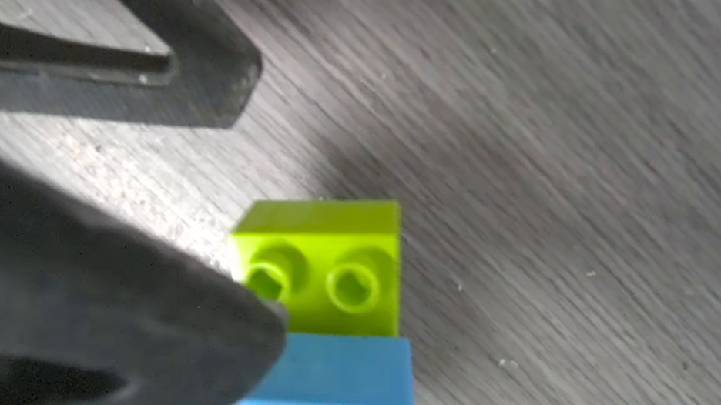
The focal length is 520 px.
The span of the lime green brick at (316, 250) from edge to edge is 2.7 centimetres.
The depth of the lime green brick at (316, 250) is 8.7 centimetres.
